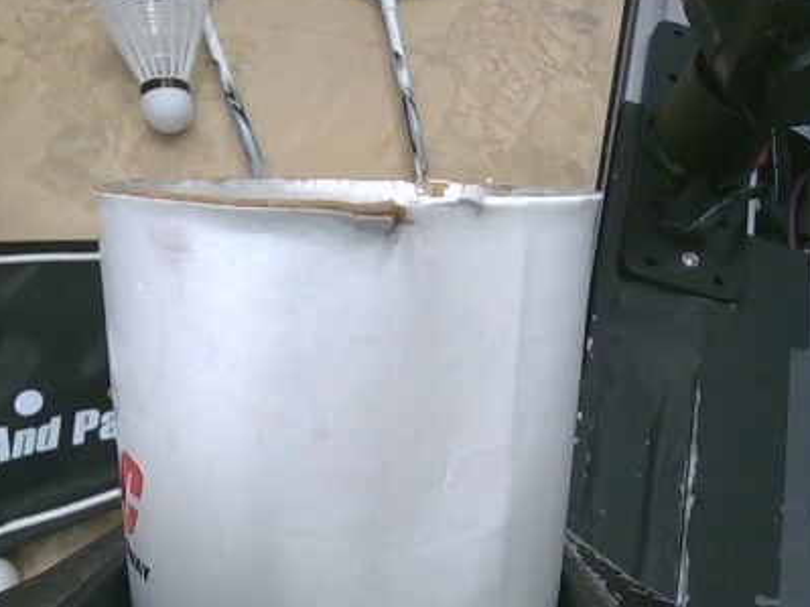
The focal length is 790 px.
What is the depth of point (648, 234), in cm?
43.9
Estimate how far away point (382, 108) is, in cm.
45.7
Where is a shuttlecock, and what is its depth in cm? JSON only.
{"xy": [153, 11], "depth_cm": 40.6}
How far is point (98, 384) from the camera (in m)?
0.345
